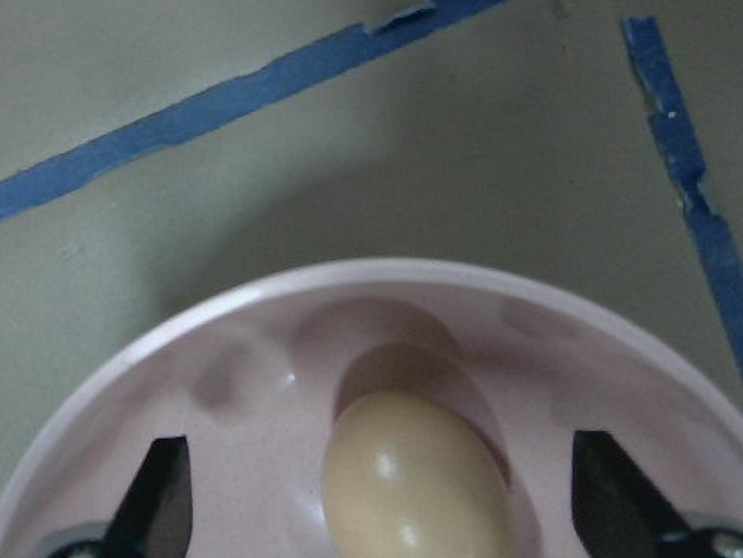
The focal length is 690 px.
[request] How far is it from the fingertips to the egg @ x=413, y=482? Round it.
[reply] 1 cm
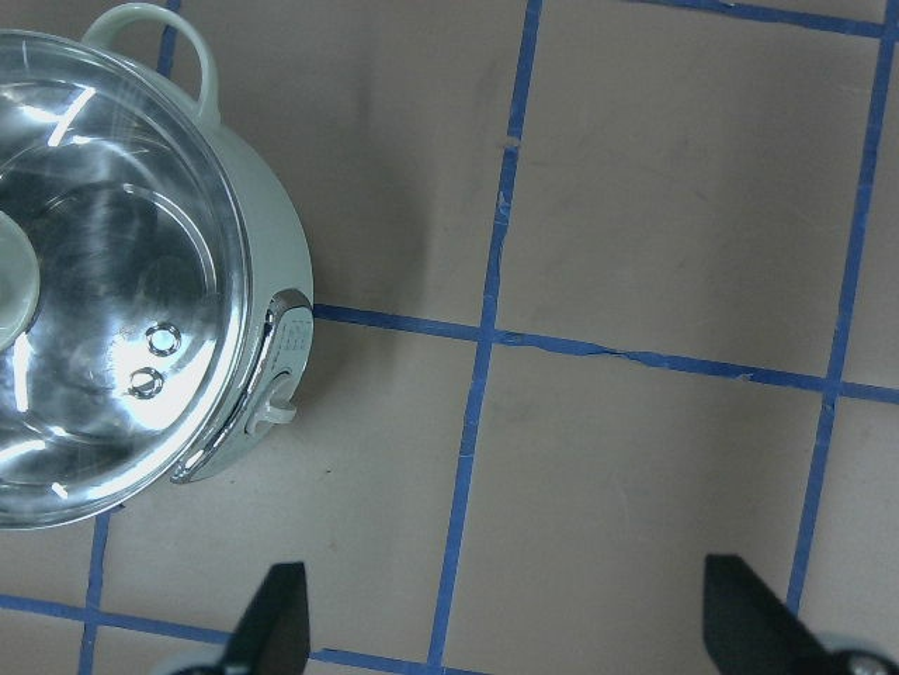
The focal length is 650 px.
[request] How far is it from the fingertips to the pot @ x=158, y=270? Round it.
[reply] 33 cm
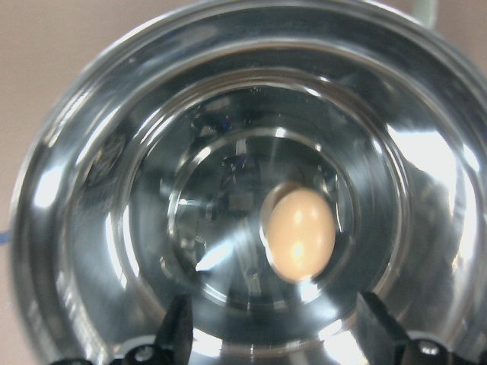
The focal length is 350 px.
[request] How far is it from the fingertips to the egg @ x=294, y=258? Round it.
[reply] 10 cm
